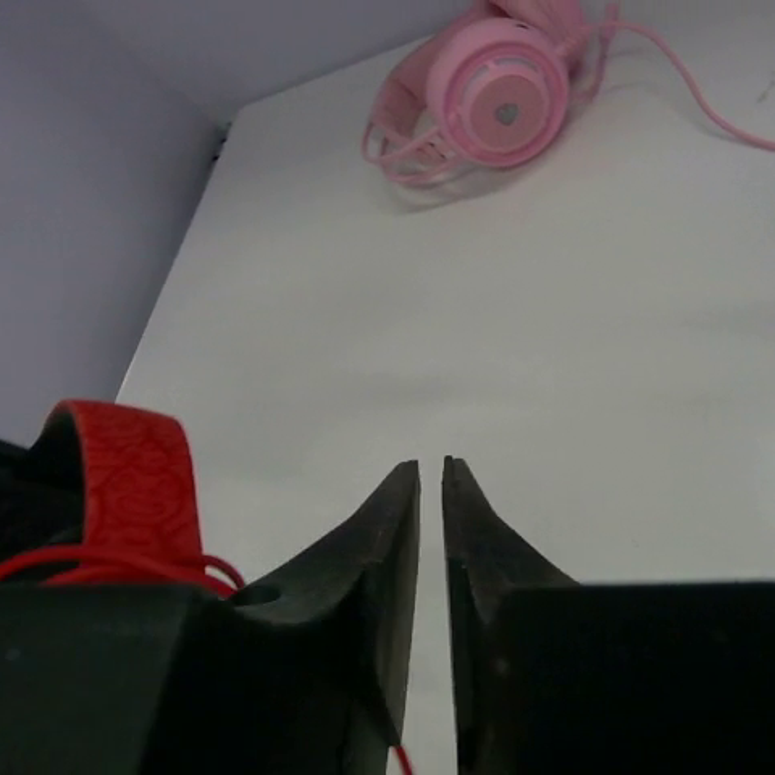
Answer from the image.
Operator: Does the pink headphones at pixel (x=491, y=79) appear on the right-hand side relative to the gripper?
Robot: Yes.
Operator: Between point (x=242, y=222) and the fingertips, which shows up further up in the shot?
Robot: Point (x=242, y=222).
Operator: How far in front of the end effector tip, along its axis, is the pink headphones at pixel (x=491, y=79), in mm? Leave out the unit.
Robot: 367
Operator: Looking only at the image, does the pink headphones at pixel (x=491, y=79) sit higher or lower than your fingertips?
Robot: Higher.
